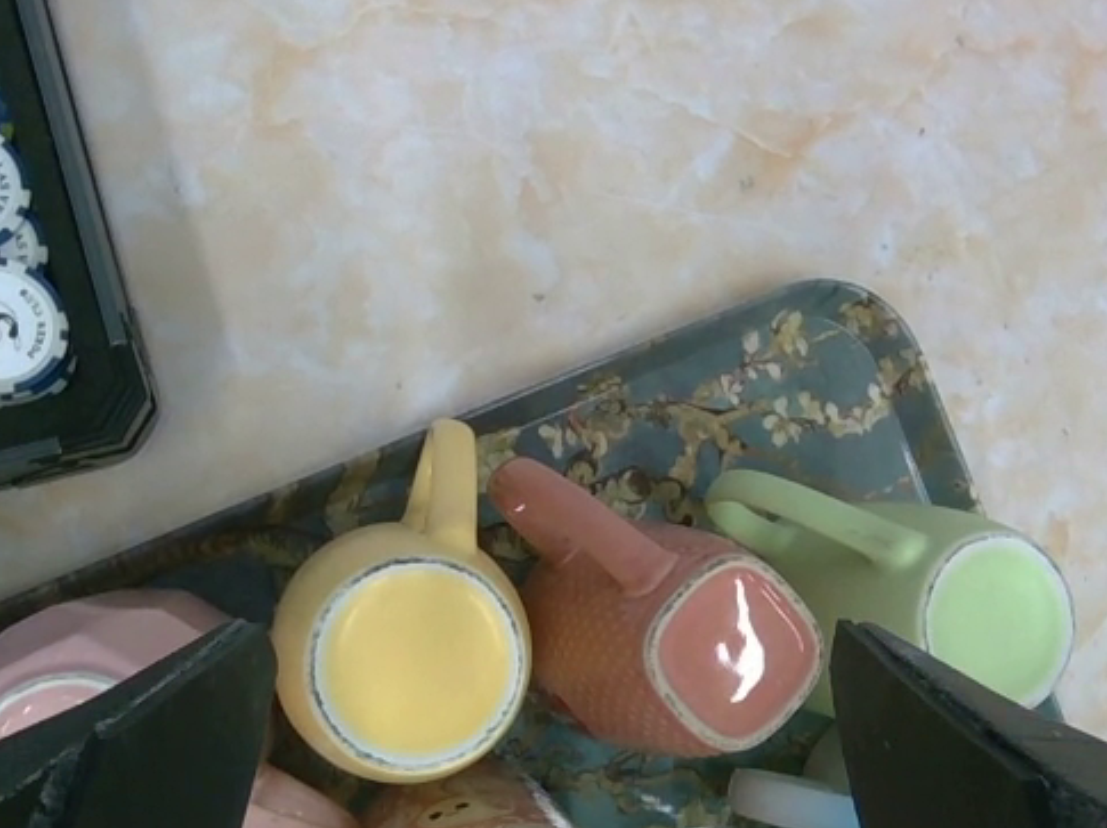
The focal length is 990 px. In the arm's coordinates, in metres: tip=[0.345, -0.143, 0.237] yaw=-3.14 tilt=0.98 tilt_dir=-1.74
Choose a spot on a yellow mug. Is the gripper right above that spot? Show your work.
Yellow mug: pixel (400, 635)
Going straight down, the gripper lands at: (445, 631)
Error right in the picture ≈ -0.011 m
Error up in the picture ≈ -0.001 m
Picture right, in the arm's axes = (cos(yaw), sin(yaw)) = (cos(-3.14), sin(-3.14)) = (-1.000, -0.002)
Picture up, in the arm's axes = (-sin(yaw), cos(yaw)) = (0.002, -1.000)
Move = error right * picture right + error up * picture up = -0.011 * (-1.000, -0.002) + (-0.001) * (0.002, -1.000) = (0.011, 0.001) m
New position = tip + move = (0.345, -0.143) + (0.011, 0.001) = (0.356, -0.142) m
Length of the move = sqrt(0.011^2 + 0.001^2) = 0.011 m
Lined up (within 0.02 m)? 0.011 < 0.02, so yes
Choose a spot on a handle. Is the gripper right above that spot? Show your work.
Handle: pixel (555, 514)
Going straight down, the gripper lands at: (445, 631)
Error right in the picture ≈ 0.037 m
Error up in the picture ≈ 0.035 m
Picture right, in the arm's axes = (cos(yaw), sin(yaw)) = (cos(-3.14), sin(-3.14)) = (-1.000, -0.002)
Picture up, in the arm's axes = (-sin(yaw), cos(yaw)) = (0.002, -1.000)
Move = error right * picture right + error up * picture up = 0.037 * (-1.000, -0.002) + 0.035 * (0.002, -1.000) = (-0.037, -0.035) m
New position = tip + move = (0.345, -0.143) + (-0.037, -0.035) = (0.308, -0.178) m
Length of the move = sqrt((-0.037)^2 + (-0.035)^2) = 0.051 m
Lined up (within 0.02 m)? 0.051 >= 0.02, so no
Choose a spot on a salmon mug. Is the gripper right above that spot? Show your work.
Salmon mug: pixel (676, 635)
Going straight down, the gripper lands at: (445, 631)
Error right in the picture ≈ 0.064 m
Error up in the picture ≈ -0.001 m
Picture right, in the arm's axes = (cos(yaw), sin(yaw)) = (cos(-3.14), sin(-3.14)) = (-1.000, -0.002)
Picture up, in the arm's axes = (-sin(yaw), cos(yaw)) = (0.002, -1.000)
Move = error right * picture right + error up * picture up = 0.064 * (-1.000, -0.002) + (-0.001) * (0.002, -1.000) = (-0.064, 0.001) m
New position = tip + move = (0.345, -0.143) + (-0.064, 0.001) = (0.281, -0.142) m
Length of the move = sqrt((-0.064)^2 + 0.001^2) = 0.064 m
Lined up (within 0.02 m)? 0.064 >= 0.02, so no
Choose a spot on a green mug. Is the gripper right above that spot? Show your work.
Green mug: pixel (925, 571)
Going straight down, the gripper lands at: (445, 631)
Error right in the picture ≈ 0.144 m
Error up in the picture ≈ 0.018 m
Picture right, in the arm's axes = (cos(yaw), sin(yaw)) = (cos(-3.14), sin(-3.14)) = (-1.000, -0.002)
Picture up, in the arm's axes = (-sin(yaw), cos(yaw)) = (0.002, -1.000)
Move = error right * picture right + error up * picture up = 0.144 * (-1.000, -0.002) + 0.018 * (0.002, -1.000) = (-0.144, -0.018) m
New position = tip + move = (0.345, -0.143) + (-0.144, -0.018) = (0.201, -0.161) m
Length of the move = sqrt((-0.144)^2 + (-0.018)^2) = 0.145 m
Lined up (within 0.02 m)? 0.145 >= 0.02, so no
